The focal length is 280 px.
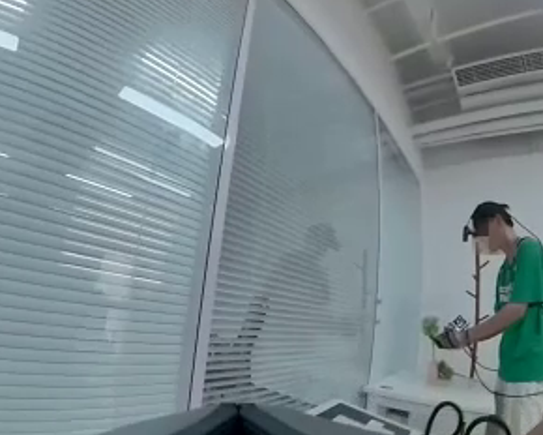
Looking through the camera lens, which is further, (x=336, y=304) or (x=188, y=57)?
(x=336, y=304)

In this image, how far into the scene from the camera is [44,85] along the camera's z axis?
425 mm

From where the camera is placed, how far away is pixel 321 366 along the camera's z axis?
3.082 ft

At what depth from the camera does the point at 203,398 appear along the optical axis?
564mm

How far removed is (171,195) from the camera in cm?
60.7

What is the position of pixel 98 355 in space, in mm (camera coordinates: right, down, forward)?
(-323, 252, 427)

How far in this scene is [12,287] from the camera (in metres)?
0.340

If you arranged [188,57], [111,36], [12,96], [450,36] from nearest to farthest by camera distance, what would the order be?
[12,96] < [111,36] < [188,57] < [450,36]

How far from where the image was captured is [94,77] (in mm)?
506

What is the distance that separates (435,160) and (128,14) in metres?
2.762

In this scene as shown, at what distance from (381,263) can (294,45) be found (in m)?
1.118

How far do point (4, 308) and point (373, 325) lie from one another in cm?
143.6

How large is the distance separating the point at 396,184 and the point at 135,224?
1.731 meters

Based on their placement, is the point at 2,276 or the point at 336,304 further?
the point at 336,304

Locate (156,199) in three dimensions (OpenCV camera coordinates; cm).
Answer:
(-24.5, -4.3, 57.8)

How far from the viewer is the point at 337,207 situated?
3.822 feet

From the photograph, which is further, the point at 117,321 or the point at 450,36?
the point at 450,36

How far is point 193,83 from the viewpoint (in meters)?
0.702

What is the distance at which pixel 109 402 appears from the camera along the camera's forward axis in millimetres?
418

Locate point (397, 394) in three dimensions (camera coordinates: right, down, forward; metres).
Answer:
(0.613, 0.797, 1.113)

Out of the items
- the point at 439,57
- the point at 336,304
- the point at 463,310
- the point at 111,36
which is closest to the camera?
the point at 111,36

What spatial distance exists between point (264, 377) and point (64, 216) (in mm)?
659

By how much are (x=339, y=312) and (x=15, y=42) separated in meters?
1.261
